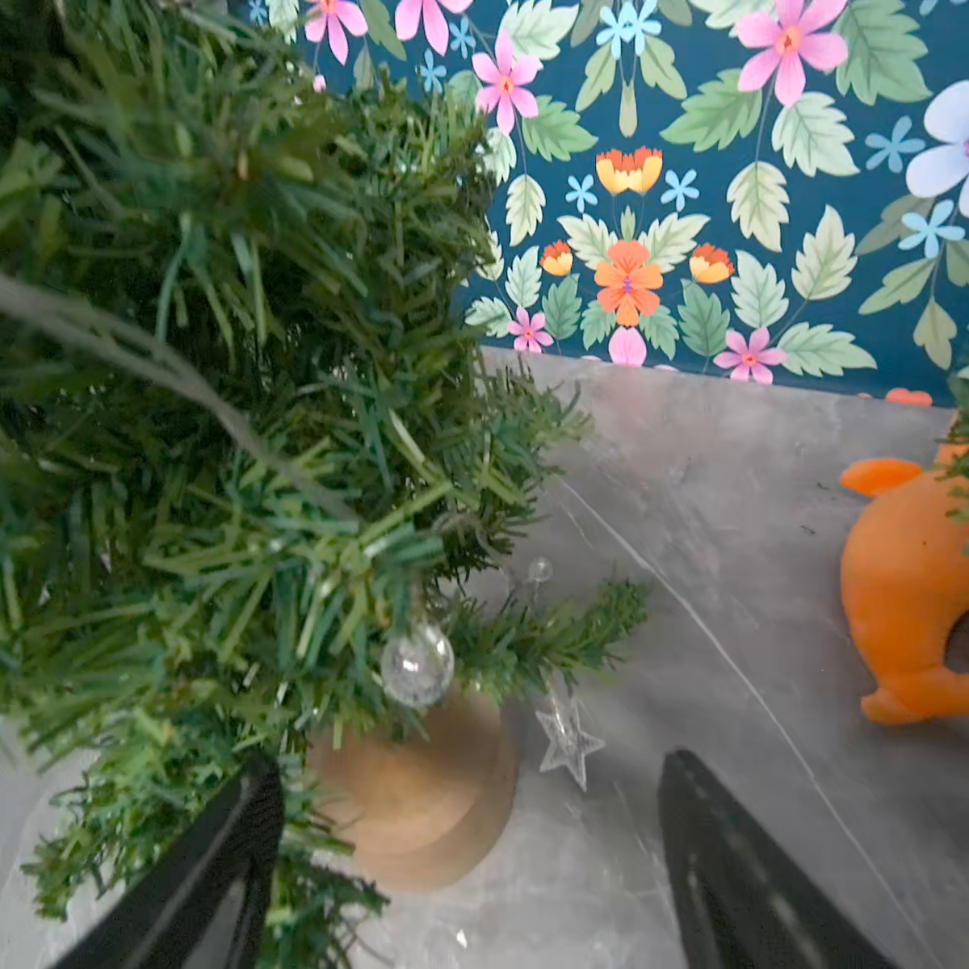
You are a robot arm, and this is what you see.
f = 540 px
the tan pot at x=421, y=795 target offset from fingertips:
Left 1.8cm, down 16.8cm, forward 11.2cm.
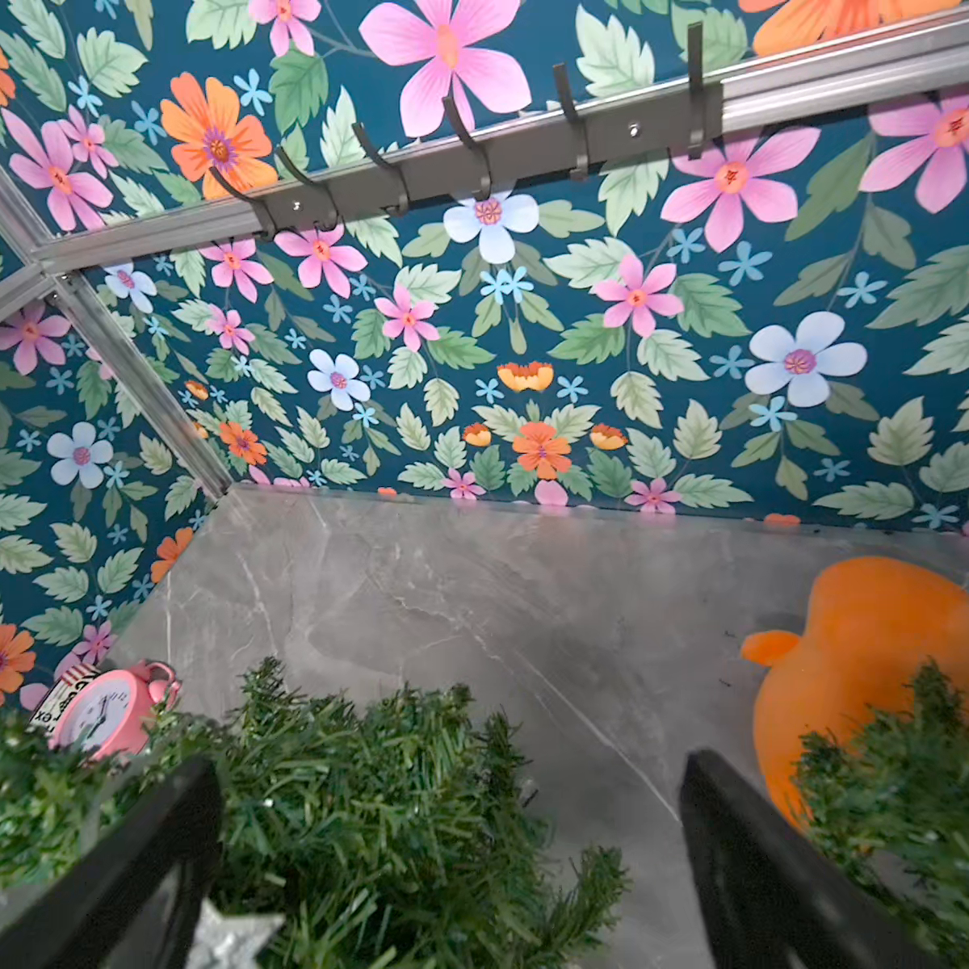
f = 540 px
the silver star target offset from fingertips:
Left 5.8cm, down 10.6cm, forward 2.7cm.
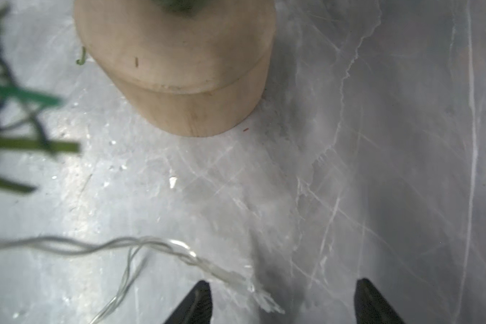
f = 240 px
the wooden stump target offset from fingertips:
Left 4.2cm, up 7.2cm, forward 5.4cm.
